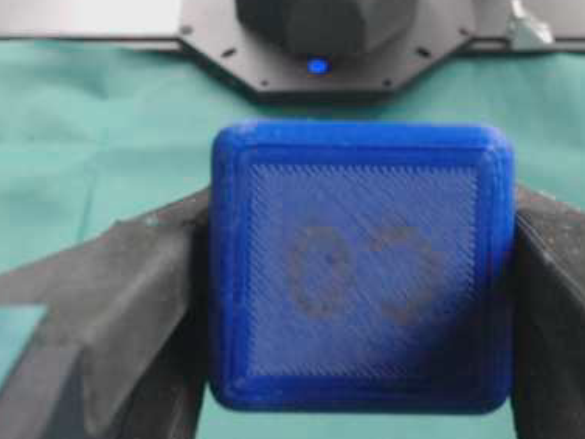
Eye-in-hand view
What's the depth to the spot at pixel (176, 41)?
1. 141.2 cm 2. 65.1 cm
2.
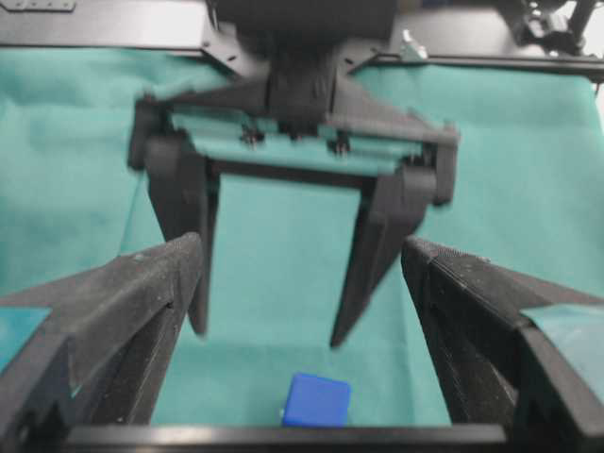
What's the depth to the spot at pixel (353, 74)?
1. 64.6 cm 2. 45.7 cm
1.
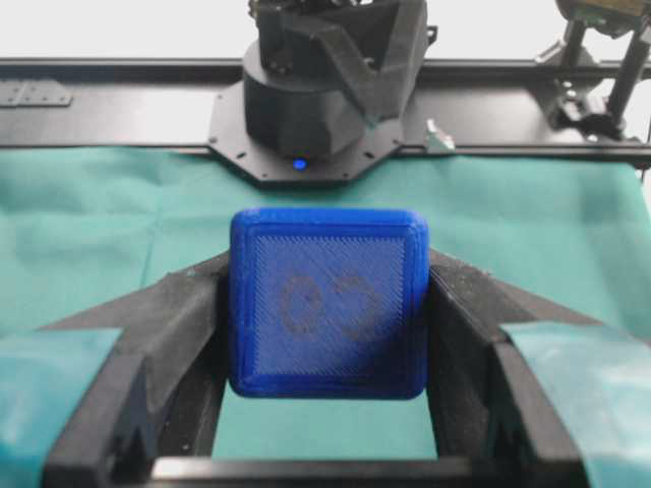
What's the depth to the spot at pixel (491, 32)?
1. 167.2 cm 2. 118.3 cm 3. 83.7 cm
3.
